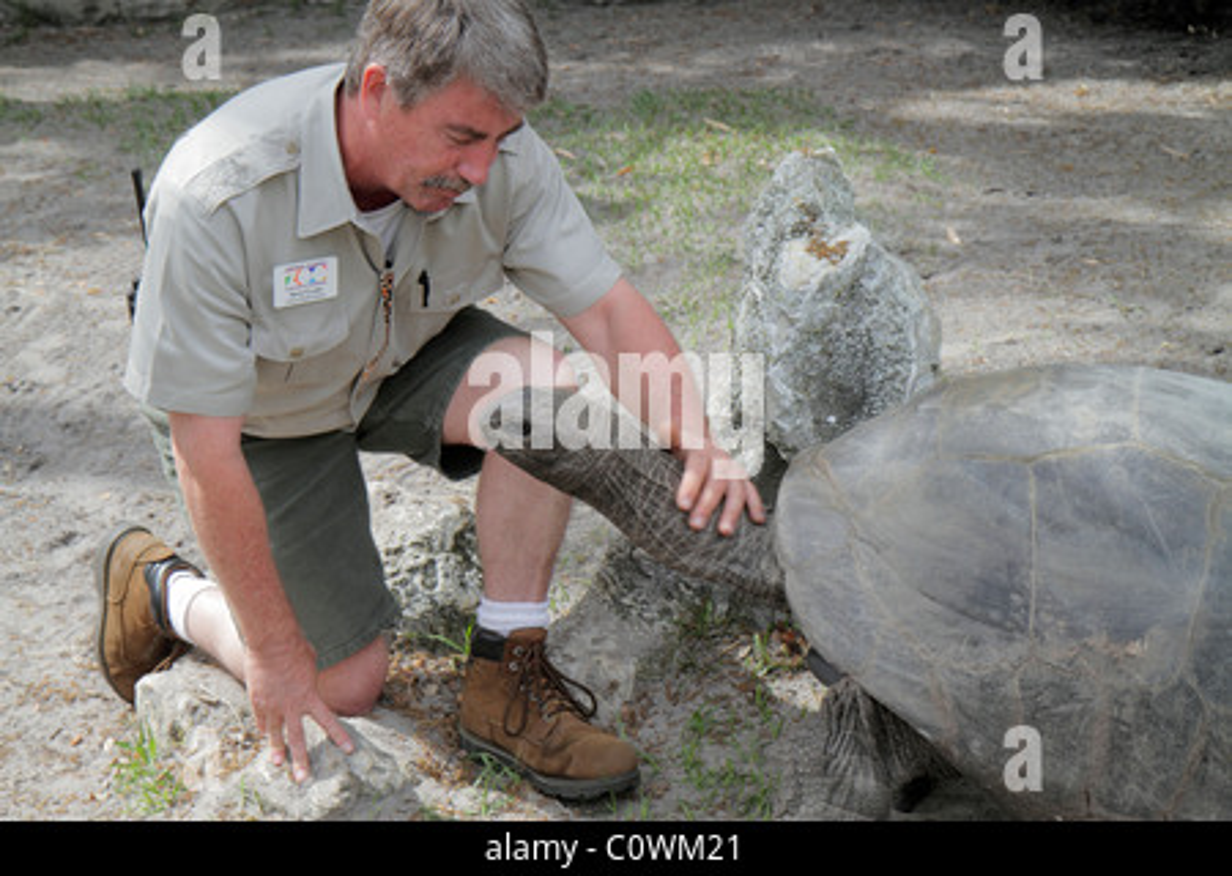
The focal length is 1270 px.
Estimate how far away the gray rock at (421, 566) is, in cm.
317.8
